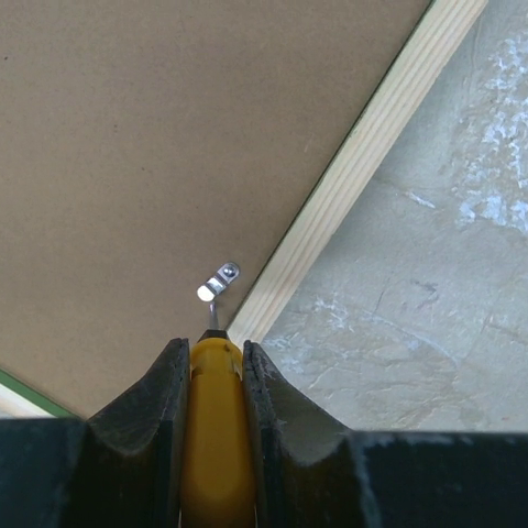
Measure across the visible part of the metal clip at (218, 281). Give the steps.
Actual size ≈ 2.3 cm
Endpoints: (200, 299), (236, 265)
Apparent size = √((236 − 200)² + (299 − 265)²) = 50 px
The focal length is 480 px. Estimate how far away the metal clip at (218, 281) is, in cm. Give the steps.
Distance from the camera = focal length × actual size ÷ apparent size = 480 × 2.3 ÷ 50 = 22.1 cm
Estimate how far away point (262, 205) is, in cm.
20.0
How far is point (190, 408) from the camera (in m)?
0.108
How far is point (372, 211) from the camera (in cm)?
20.1
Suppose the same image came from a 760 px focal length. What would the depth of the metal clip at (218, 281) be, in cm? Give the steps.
Distance from the camera = focal length × actual size ÷ apparent size = 760 × 2.3 ÷ 50 = 35.0 cm
